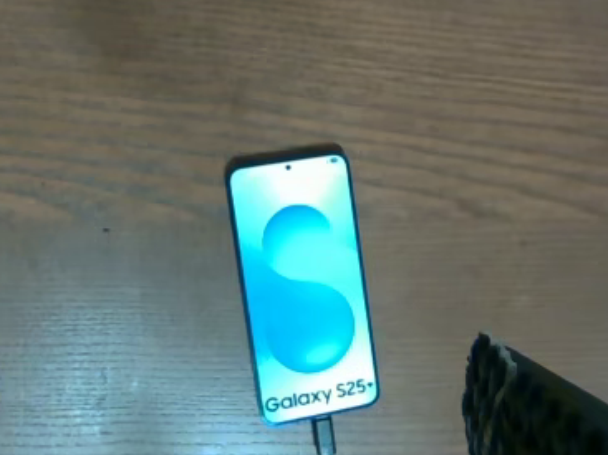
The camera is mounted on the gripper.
How far does the hand need to go straight ahead to be even with the phone near (290, 201)?
A) 10.0 cm
B) 21.1 cm
C) 44.9 cm
-> B
My fingers vs the phone near (290, 201): how far apart, left to right?
A) right: 3.5 cm
B) left: 3.5 cm
-> A
